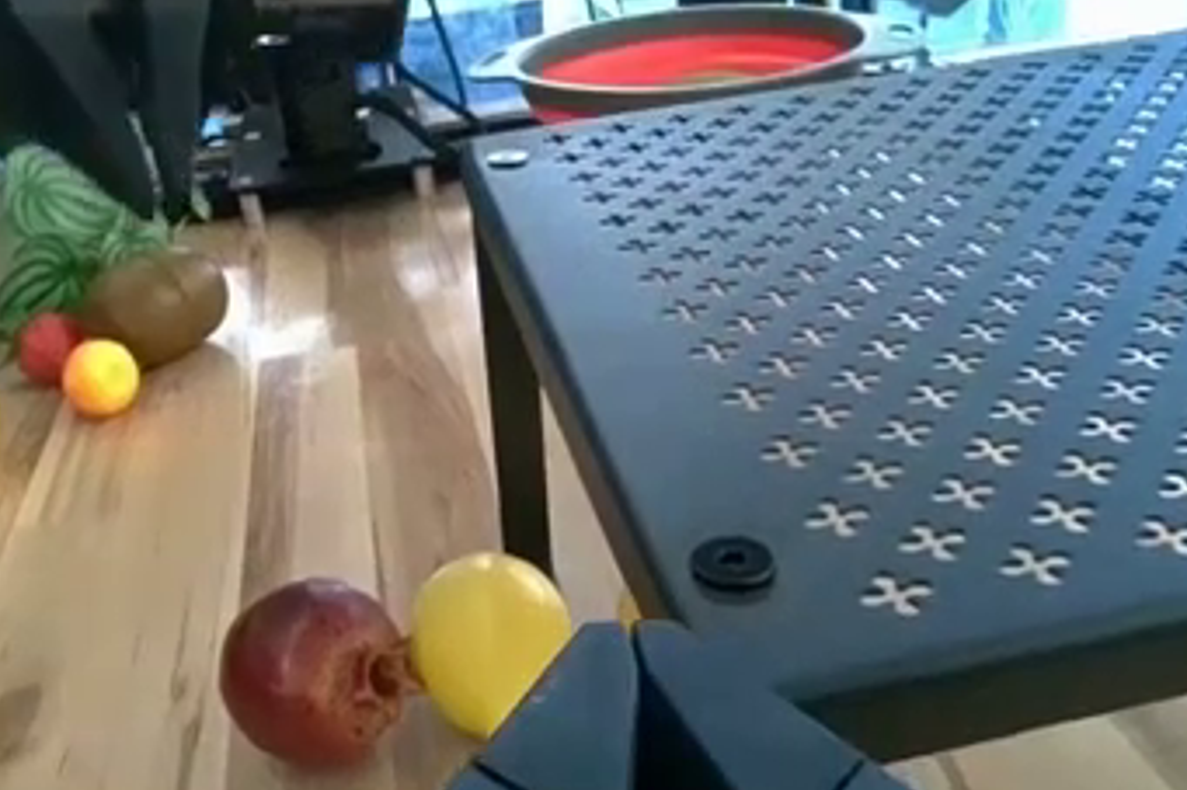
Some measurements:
A horizontal line sweeps down the photo from the top edge. Which of the tiny orange fruit at pixel (102, 377) or the dark red apple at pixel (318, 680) does it touch first?
A: the dark red apple B: the tiny orange fruit
Answer: B
If you pan a magnifier upward starting at the photo's bottom edge, which of the tiny orange fruit at pixel (102, 377) or the dark red apple does it pass over first?
A: the dark red apple B: the tiny orange fruit
Answer: A
From the camera's view, to catch the tiny orange fruit at pixel (102, 377) before it topples sideways into the dark red apple, put the support on its left or right side?
A: right B: left
Answer: A
If the arm swaps the places of the dark red apple and the tiny orange fruit at pixel (102, 377), which way does the dark red apple travel in the image, right or left?
A: left B: right
Answer: A
